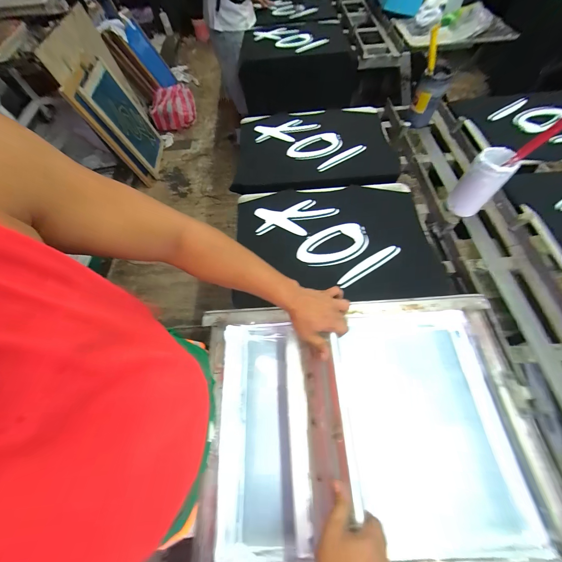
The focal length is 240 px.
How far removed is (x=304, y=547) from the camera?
37.5 centimetres

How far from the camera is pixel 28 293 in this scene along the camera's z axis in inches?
6.36

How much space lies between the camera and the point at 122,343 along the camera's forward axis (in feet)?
0.823

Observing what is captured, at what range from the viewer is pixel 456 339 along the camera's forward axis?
21.66 inches

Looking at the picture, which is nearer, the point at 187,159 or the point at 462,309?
the point at 462,309

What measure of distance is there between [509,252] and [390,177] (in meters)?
0.410

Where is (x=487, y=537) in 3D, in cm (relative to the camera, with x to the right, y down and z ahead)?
(34.3, 42.6, 39.6)

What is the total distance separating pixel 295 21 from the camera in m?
1.478

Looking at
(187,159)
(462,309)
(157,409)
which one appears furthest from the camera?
(187,159)

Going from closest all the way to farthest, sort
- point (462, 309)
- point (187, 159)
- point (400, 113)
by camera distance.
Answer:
1. point (462, 309)
2. point (400, 113)
3. point (187, 159)

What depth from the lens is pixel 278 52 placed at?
53.65 inches

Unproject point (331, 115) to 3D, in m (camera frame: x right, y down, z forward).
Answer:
(0.215, -0.699, 1.011)

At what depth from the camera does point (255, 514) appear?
0.440 meters

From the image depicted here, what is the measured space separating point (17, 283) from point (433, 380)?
2.186ft

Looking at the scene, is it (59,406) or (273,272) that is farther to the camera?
(273,272)

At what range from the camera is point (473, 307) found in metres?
0.565

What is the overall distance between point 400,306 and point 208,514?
564mm

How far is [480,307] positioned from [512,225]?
332 mm

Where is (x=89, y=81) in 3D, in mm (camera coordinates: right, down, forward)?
(-1291, -1345, 1613)

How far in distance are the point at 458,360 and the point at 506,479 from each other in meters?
0.210

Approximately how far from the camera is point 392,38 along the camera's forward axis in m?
1.408

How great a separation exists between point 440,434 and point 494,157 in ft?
2.278
